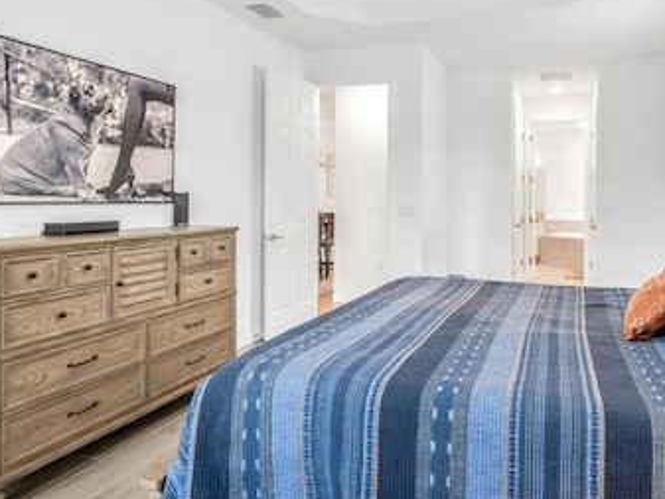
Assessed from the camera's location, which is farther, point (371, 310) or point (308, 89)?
point (308, 89)

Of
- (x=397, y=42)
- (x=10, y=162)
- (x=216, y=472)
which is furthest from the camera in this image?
(x=397, y=42)

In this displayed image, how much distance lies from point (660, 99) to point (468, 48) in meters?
1.95

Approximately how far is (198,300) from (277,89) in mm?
1947

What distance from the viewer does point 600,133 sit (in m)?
4.51

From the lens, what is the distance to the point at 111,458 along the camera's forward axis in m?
2.66

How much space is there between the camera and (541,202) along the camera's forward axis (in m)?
8.96

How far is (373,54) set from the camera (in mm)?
4532

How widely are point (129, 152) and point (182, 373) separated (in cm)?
134

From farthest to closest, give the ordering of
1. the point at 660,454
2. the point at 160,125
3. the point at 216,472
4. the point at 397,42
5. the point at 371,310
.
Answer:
the point at 397,42 → the point at 160,125 → the point at 371,310 → the point at 216,472 → the point at 660,454

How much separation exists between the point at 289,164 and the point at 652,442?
12.3ft

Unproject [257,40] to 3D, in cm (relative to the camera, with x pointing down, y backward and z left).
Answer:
(-178, -420, 59)

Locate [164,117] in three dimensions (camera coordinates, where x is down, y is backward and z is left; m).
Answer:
(-0.89, -3.42, 1.05)

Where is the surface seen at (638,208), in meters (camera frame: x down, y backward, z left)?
(-0.41, -4.38, -3.04)

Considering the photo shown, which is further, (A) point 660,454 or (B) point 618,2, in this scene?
(B) point 618,2

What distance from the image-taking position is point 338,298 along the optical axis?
6.05 m

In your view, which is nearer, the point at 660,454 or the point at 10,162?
the point at 660,454

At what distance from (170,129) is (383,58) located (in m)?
2.09

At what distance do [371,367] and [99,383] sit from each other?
169 centimetres

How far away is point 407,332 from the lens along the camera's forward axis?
181cm

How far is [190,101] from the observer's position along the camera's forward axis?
364 centimetres

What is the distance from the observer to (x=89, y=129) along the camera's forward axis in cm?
298

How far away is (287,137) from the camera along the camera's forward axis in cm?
435
